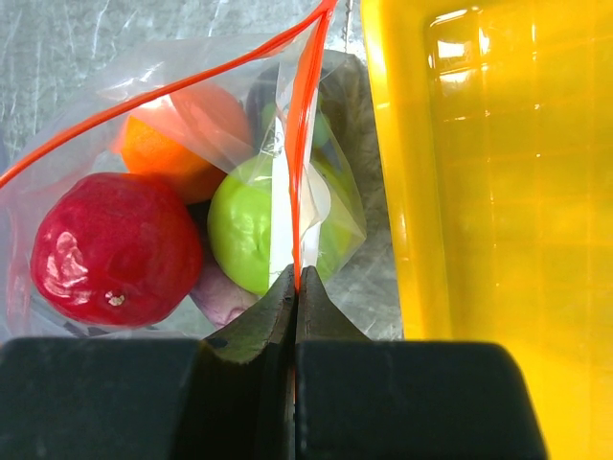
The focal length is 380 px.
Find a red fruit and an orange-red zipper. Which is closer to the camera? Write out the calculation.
Red fruit: pixel (115, 249), depth ≈ 16.3 cm
Orange-red zipper: pixel (302, 144), depth ≈ 14.0 cm
Compare the depths: 14.0 < 16.3
Closer to the camera: orange-red zipper
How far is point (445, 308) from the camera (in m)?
0.26
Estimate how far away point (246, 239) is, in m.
0.19
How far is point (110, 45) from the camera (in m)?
0.36
